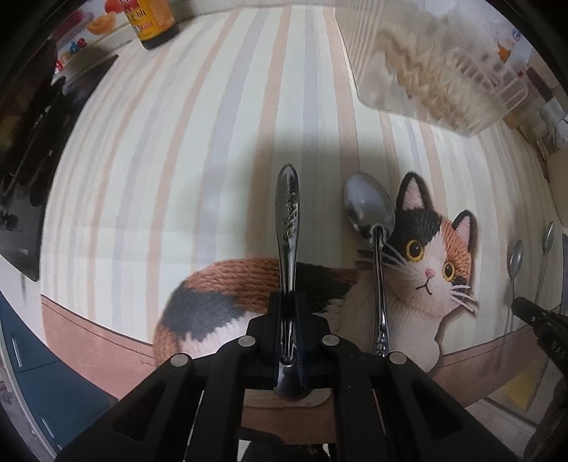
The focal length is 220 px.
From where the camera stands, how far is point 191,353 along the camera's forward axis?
5.24 inches

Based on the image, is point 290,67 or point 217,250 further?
point 290,67

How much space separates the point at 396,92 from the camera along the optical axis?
0.125m

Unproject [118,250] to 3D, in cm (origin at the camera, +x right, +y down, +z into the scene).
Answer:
(-14.0, 0.8, 14.4)

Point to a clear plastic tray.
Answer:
(440, 67)

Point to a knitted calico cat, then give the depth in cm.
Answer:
(422, 269), 13.8 cm

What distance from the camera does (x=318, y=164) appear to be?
5.88 inches

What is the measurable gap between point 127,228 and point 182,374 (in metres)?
0.142

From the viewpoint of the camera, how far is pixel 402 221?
143 mm

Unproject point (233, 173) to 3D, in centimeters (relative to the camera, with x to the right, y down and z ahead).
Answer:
(-3.8, -4.9, 14.9)

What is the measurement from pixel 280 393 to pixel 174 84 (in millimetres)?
299

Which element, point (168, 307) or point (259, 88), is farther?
point (259, 88)

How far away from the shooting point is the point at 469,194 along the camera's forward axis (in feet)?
0.476

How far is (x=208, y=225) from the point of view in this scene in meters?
0.145

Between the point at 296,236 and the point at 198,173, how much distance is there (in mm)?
90

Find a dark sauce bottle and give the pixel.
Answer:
[151, 21]

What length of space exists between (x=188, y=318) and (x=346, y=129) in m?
0.186

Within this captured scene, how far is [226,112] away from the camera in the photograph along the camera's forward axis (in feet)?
0.515

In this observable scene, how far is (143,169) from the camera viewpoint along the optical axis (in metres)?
0.152

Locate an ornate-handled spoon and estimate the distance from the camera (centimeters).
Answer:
(288, 213), 12.9 centimeters
